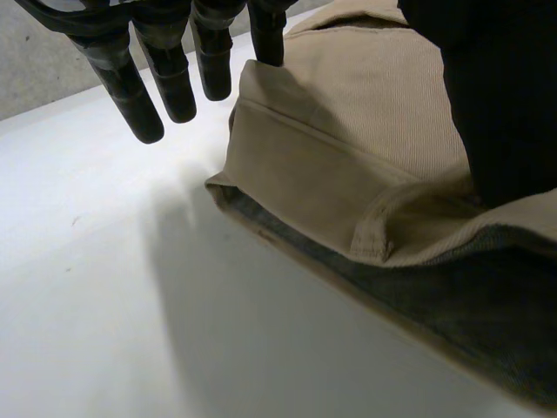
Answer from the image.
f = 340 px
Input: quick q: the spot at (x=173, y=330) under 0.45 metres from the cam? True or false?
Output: true
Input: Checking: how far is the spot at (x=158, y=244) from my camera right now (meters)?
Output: around 0.29 metres
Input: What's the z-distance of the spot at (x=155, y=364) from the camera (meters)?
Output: around 0.22 metres
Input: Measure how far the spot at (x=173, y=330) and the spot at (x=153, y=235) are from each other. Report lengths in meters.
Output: around 0.10 metres
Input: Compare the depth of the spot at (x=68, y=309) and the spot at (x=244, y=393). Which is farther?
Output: the spot at (x=68, y=309)
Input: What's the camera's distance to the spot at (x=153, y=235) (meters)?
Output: around 0.30 metres
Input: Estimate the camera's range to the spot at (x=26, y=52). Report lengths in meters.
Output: around 0.56 metres
